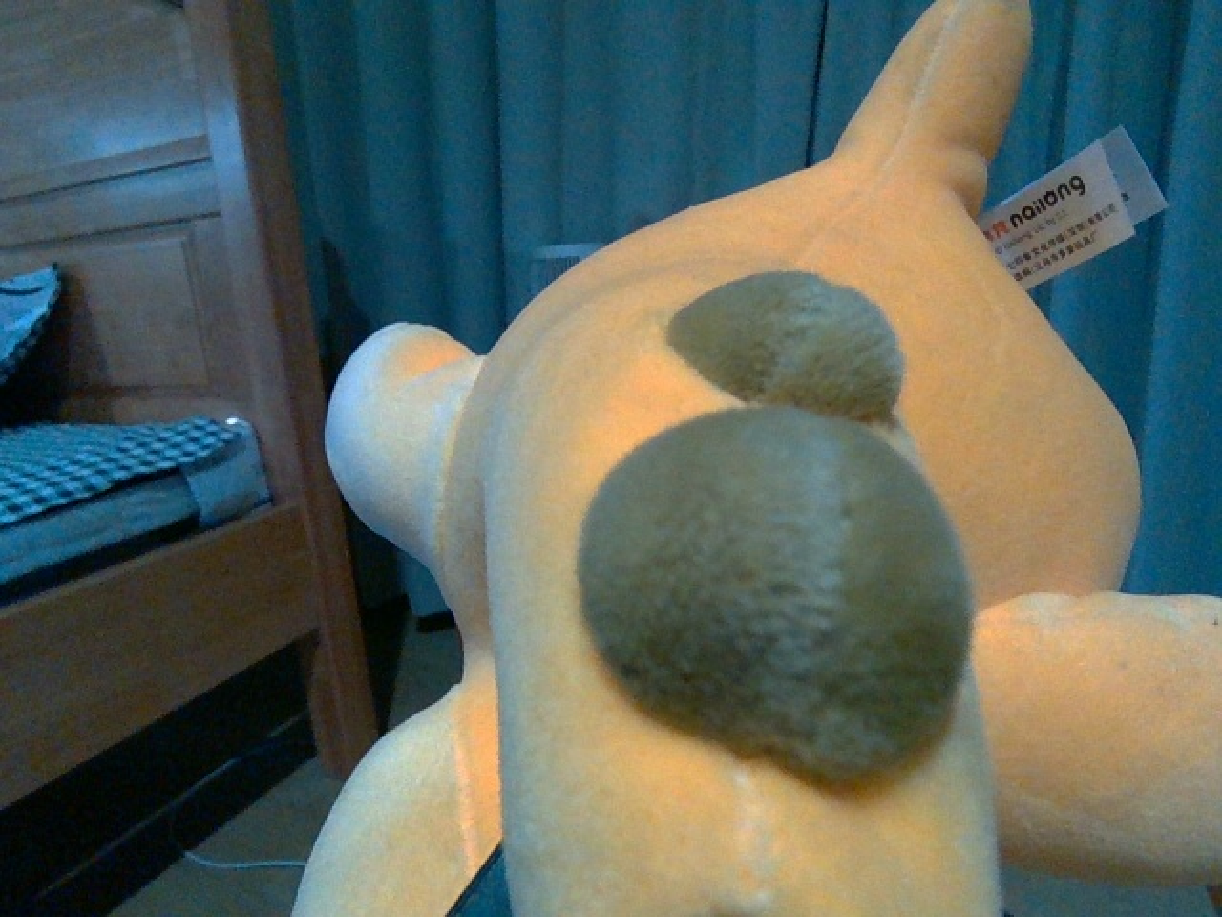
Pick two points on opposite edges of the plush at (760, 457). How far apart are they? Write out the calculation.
Real size ≈ 15.2 cm
Opposite edges: (331, 460), (1133, 456)
Apparent size = √((1133 − 331)² + (460 − 456)²) = 802 px
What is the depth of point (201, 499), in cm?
72.7
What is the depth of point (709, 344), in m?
0.071
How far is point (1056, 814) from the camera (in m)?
0.102
